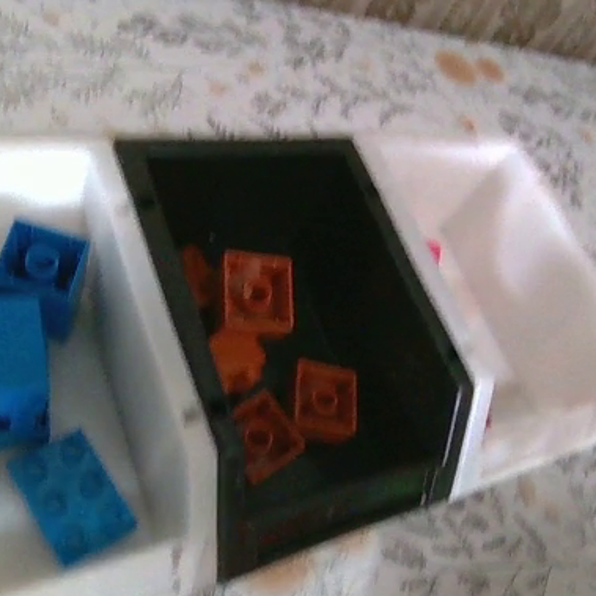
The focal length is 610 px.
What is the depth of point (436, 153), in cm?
33.3
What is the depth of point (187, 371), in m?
0.218
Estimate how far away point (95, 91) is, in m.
0.360
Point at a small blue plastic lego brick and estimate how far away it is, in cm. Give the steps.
Position in the image: (62, 480)
Edge pixels: (44, 447), (102, 548)
Apparent size = √((102 - 44)² + (548 - 447)²) = 116 px
Real size ≈ 4.6 cm
Depth = focal length · real size / apparent size = 610 · 4.6 / 116 = 24.2 cm
